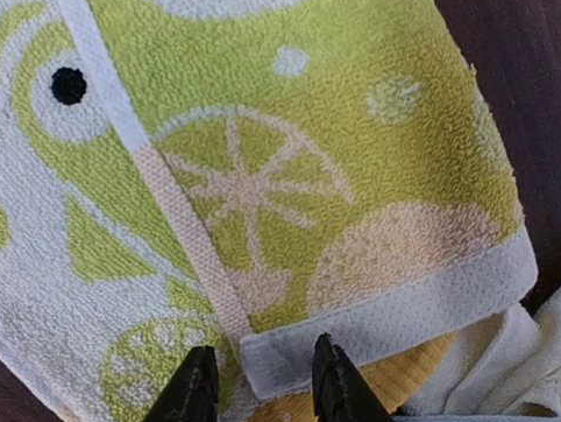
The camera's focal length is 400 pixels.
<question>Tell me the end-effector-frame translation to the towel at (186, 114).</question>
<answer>left by 0.019 m, up by 0.059 m, forward by 0.023 m</answer>
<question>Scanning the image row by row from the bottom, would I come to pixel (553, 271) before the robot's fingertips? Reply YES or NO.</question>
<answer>NO</answer>
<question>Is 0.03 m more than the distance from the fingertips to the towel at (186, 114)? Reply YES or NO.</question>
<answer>NO</answer>
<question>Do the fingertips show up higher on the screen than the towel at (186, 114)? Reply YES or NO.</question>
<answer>NO</answer>
